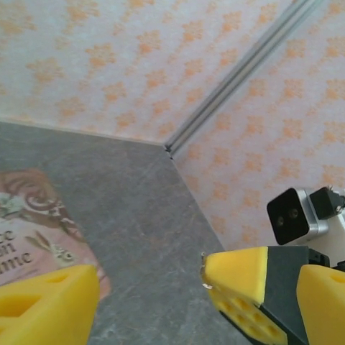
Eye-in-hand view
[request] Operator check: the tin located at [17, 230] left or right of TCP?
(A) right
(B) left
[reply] B
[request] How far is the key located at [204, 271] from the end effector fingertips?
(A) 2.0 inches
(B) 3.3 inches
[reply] B
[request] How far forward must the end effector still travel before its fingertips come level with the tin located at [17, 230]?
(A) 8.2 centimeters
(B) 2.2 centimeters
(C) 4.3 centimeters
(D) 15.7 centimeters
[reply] D
